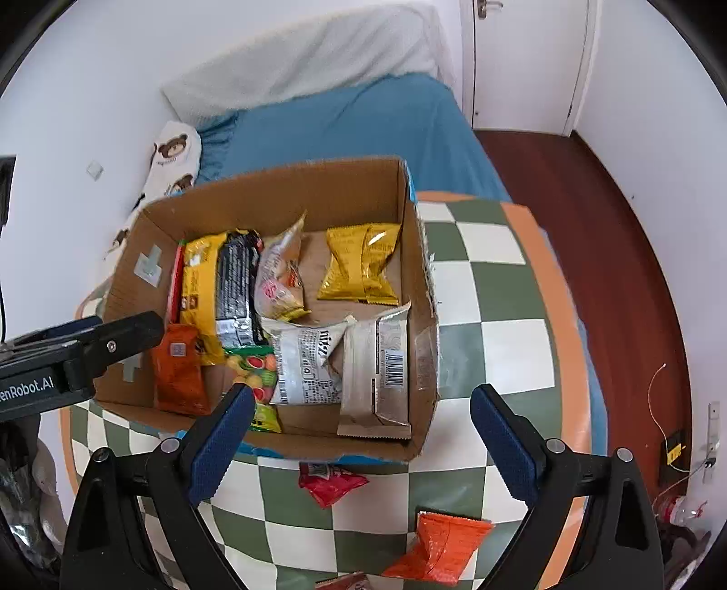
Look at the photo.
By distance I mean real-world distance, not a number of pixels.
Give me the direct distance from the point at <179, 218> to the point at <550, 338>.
496 mm.
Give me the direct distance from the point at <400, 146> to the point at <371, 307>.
1015 mm.
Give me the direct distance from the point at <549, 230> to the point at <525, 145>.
680 mm.
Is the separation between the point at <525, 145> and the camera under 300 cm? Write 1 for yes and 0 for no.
1
